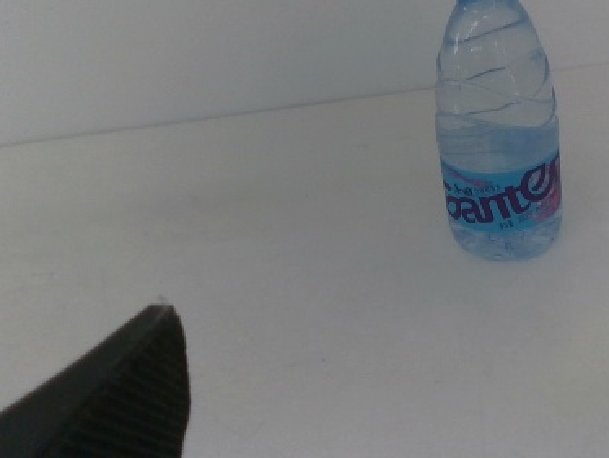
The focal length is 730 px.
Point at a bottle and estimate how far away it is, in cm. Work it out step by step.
Location: (495, 96)
Edges: (437, 106), (555, 101)
Size in the image = √((555 − 437)² + (106 − 101)²) = 118 px
Real size ≈ 6.0 cm
Depth = focal length × real size ÷ size in the image = 730 × 6.0 ÷ 118 = 37.1 cm
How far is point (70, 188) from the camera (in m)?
0.575
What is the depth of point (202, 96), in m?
0.648
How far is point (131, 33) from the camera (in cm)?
61.9
